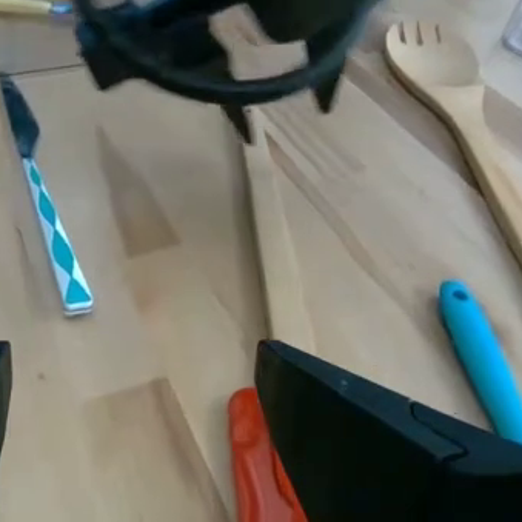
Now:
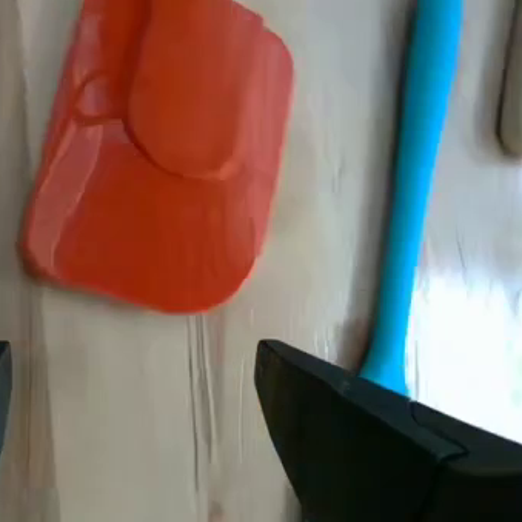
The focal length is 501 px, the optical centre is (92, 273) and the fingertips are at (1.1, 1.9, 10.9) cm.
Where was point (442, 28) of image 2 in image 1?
[468, 324]
